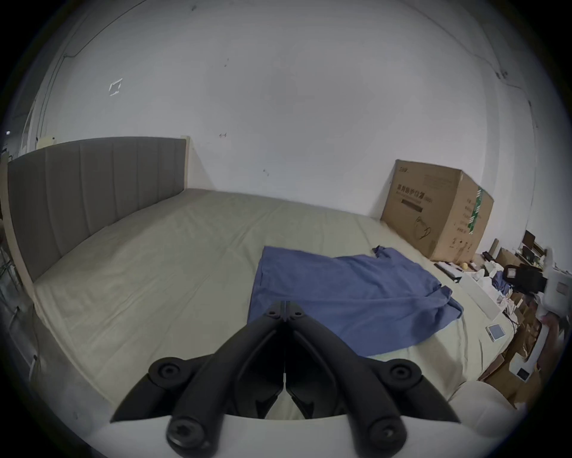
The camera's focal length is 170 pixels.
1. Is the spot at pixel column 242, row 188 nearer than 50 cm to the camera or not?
No.
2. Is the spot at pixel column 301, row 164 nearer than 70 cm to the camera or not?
No.
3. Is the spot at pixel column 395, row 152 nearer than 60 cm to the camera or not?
No.
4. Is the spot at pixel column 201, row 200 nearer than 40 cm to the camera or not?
No.
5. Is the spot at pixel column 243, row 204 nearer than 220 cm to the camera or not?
Yes.
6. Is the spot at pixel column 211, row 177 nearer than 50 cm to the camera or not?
No.
